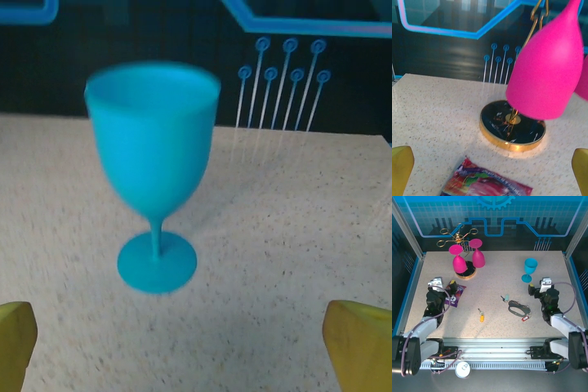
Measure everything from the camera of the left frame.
Would the teal goblet at 154,163 remain out ahead of the end effector after it moves 6.9 cm forward? Yep.
Is it a move to the right to line the TCP up with the teal goblet at 154,163? Nope.
In the camera on the hand, the teal goblet at 154,163 is how much up or down from the gripper center line? Answer in a sentence. Jog 0.8 cm up.
